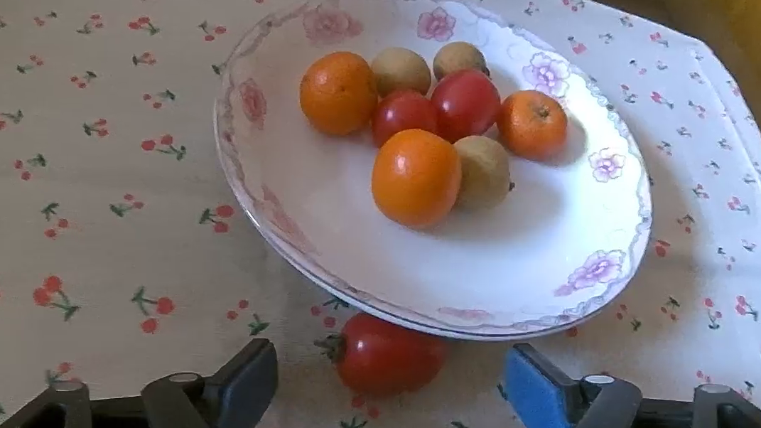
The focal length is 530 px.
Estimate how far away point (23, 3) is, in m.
0.224
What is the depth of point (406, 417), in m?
0.173
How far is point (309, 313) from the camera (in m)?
0.184
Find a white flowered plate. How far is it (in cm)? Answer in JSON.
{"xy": [529, 267], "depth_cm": 20.9}
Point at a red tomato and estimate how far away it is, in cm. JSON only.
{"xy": [402, 110], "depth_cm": 20.4}
